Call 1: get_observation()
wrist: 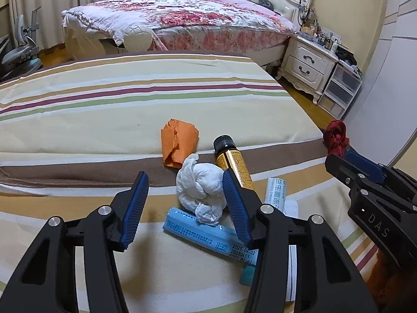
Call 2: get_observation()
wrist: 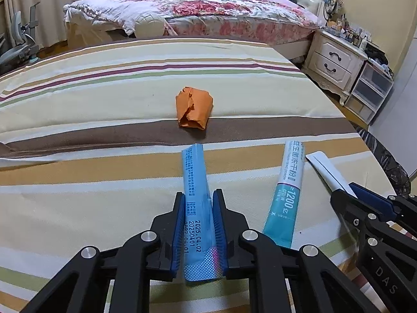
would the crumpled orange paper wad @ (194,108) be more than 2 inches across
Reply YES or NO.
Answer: NO
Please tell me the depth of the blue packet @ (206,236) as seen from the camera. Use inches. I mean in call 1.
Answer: It's 4.3 inches away.
